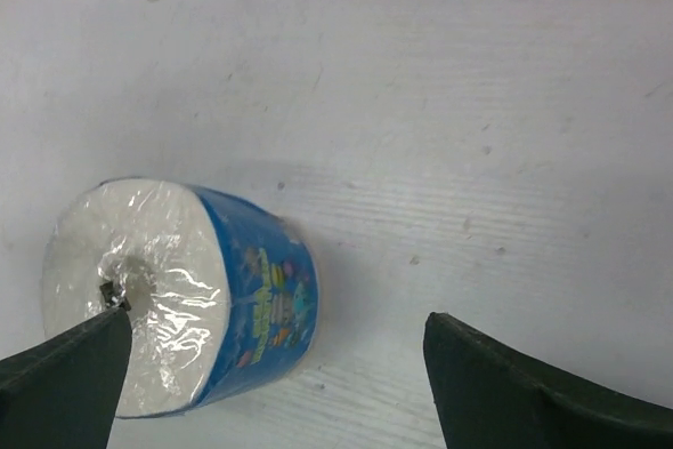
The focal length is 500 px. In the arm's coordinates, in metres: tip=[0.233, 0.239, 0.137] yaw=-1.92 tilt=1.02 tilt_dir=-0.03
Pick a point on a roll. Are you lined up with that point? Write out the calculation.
Roll: pixel (170, 247)
Going straight down, the gripper lands at: (392, 307)
Offset right in the image ≈ -0.068 m
Offset up in the image ≈ 0.027 m
Image right, in the arm's axes = (cos(yaw), sin(yaw)) = (cos(-1.92), sin(-1.92)) = (-0.342, -0.940)
Image up, in the arm's axes = (-sin(yaw), cos(yaw)) = (0.940, -0.342)
Move = offset right × image right + offset up × image up = -0.068 × (-0.342, -0.940) + 0.027 × (0.940, -0.342) = (0.049, 0.055) m
New position = tip + move = (0.233, 0.239) + (0.049, 0.055) = (0.282, 0.294) m
Length of the move = √(0.049² + 0.055²) = 0.074 m
Lined up (within 0.02 m)? 0.074 ≥ 0.02, so no
